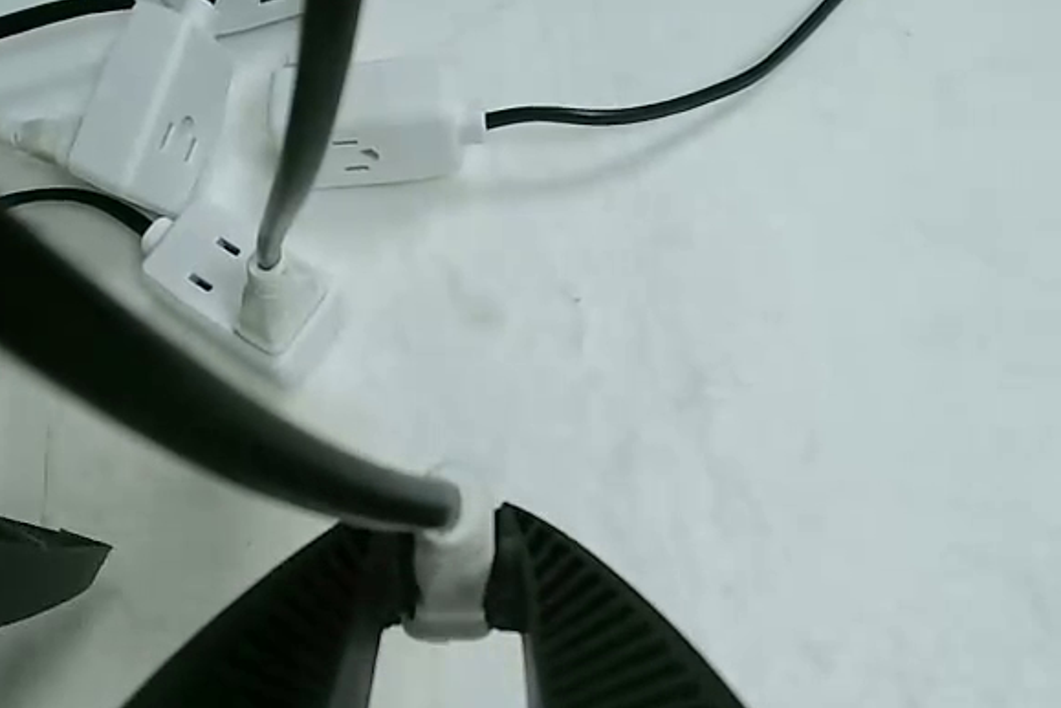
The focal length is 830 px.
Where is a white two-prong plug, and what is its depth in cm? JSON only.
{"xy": [277, 318], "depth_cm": 20.7}
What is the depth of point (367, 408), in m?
0.23
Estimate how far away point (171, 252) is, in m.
0.22
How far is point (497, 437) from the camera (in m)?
0.22
